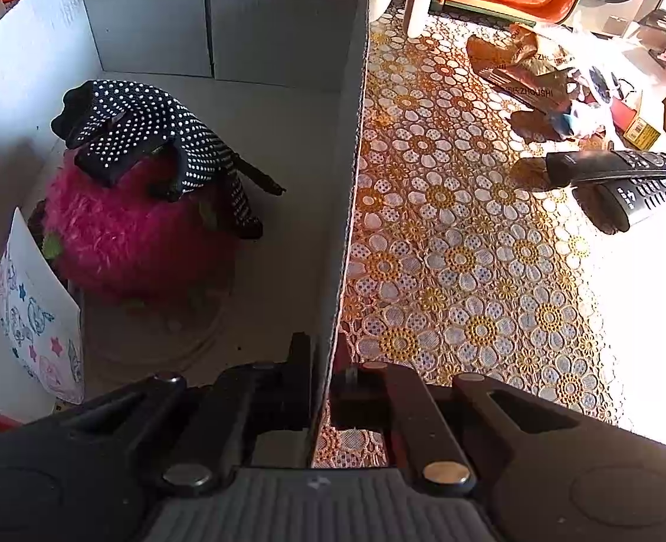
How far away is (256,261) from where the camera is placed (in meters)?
0.232

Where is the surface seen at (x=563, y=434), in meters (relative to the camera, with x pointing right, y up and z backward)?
(0.040, -0.029, -0.066)

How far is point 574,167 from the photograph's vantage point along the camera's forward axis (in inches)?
10.78

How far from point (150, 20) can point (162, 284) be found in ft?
0.662

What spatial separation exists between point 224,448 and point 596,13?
203.5 centimetres

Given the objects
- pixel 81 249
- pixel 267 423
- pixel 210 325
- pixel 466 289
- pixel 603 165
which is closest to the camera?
pixel 267 423

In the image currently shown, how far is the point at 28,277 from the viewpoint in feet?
0.533

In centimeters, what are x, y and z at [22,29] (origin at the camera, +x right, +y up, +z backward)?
(-18.6, 14.1, -18.5)

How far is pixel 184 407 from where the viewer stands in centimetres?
7.8

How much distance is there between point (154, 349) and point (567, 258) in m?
0.253

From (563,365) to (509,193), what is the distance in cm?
12.0

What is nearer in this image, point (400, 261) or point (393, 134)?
point (400, 261)

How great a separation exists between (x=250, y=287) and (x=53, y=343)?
0.103 metres

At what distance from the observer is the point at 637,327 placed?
243mm

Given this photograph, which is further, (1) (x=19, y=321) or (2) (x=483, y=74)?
(2) (x=483, y=74)

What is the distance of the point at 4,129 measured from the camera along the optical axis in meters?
0.196

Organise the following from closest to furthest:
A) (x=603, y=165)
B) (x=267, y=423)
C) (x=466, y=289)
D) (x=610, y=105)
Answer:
(x=267, y=423) < (x=466, y=289) < (x=603, y=165) < (x=610, y=105)

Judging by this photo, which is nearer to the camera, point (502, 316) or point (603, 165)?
point (502, 316)

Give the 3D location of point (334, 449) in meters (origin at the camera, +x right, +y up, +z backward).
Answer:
(0.001, -0.084, -0.196)

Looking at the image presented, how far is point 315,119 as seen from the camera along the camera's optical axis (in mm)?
284

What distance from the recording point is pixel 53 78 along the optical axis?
0.235 m

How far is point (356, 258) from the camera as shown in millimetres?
245

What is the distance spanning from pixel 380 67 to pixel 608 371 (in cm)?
28.0
